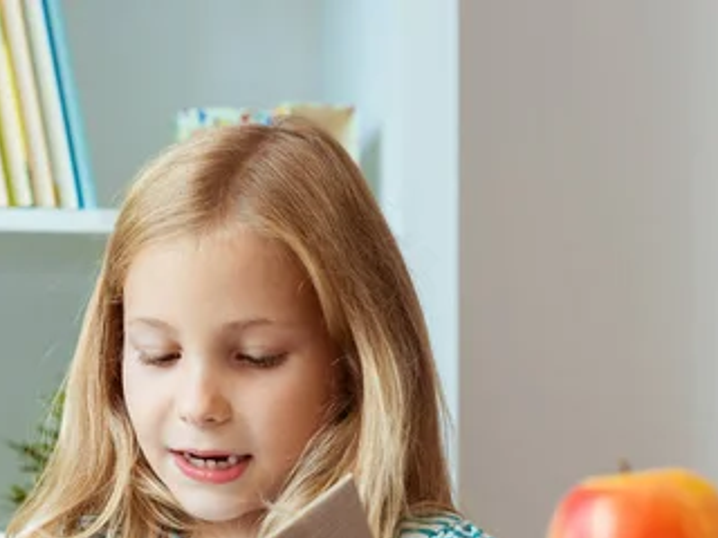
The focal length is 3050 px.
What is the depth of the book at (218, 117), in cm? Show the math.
Edge pixels: (175, 117), (356, 134)
Actual size ≈ 12.7 cm
Size in pixels = √((356 − 175)² + (134 − 117)²) = 182 px
Depth = focal length × actual size / size in pixels = 3050 × 12.7 / 182 = 212.8 cm
